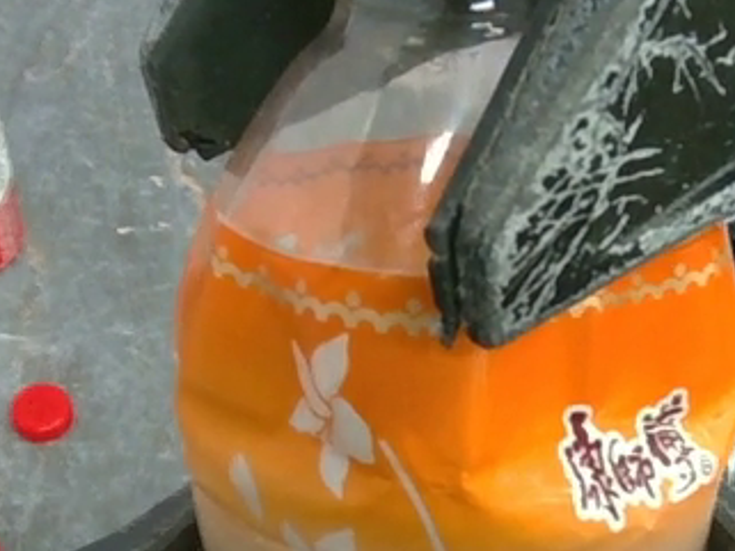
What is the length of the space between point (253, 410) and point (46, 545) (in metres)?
0.422

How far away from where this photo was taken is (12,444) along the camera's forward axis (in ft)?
1.617

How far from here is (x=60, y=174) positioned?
2.013 feet

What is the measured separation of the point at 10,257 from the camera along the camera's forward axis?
0.505 meters

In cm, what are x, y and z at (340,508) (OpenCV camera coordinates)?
(-0.3, 2.2, 8.5)

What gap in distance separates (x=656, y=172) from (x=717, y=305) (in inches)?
0.95

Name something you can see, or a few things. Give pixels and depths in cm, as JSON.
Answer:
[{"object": "orange-liquid bottle", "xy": [429, 497], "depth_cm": 8.2}]

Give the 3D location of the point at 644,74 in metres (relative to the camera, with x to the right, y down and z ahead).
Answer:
(0.021, -0.015, 0.068)

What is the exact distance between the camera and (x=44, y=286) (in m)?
0.558

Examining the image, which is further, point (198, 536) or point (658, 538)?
point (198, 536)

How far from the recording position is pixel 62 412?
49.7cm

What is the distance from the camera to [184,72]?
9.9 centimetres

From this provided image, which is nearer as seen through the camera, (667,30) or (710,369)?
(667,30)

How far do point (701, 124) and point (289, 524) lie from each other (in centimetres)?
5.4

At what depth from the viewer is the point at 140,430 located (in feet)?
1.669

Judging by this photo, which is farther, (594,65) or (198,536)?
(198,536)

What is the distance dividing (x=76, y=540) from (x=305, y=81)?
1.406 ft

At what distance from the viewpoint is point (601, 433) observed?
85 mm
